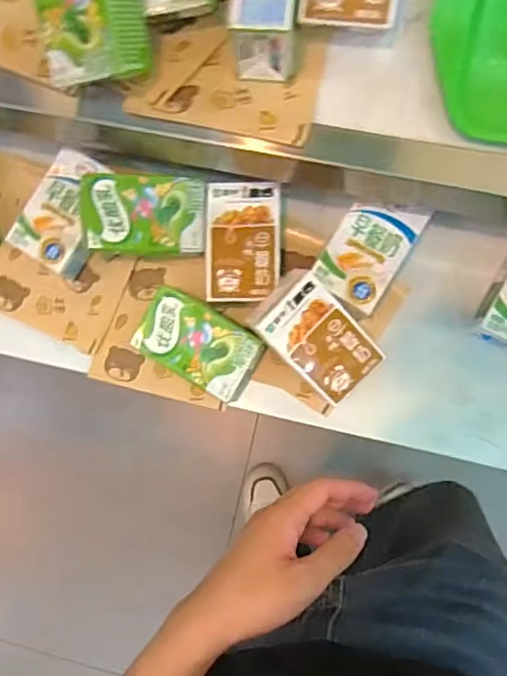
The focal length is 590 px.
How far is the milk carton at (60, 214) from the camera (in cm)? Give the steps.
Edges: (99, 163), (37, 263)
True span: about 11.3 cm
Span in the image = sqrt((99 - 37)^2 + (263 - 163)^2) = 118 px
Distance = focal length * true span / span in the image = 590 * 11.3 / 118 = 56.5 cm
